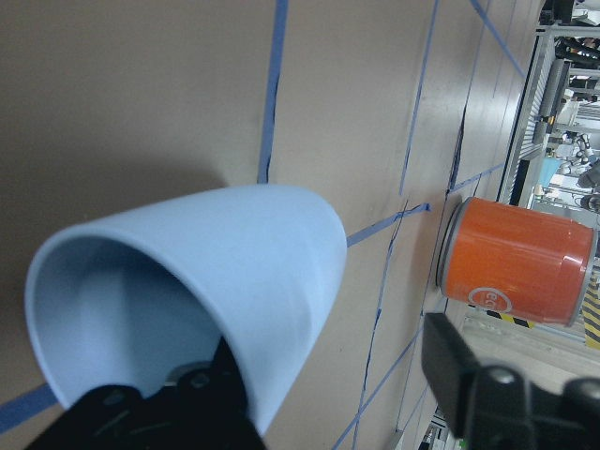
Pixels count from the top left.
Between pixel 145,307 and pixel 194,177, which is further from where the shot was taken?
pixel 194,177
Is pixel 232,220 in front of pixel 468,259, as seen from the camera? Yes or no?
Yes.
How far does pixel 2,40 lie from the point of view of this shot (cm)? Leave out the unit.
11.2
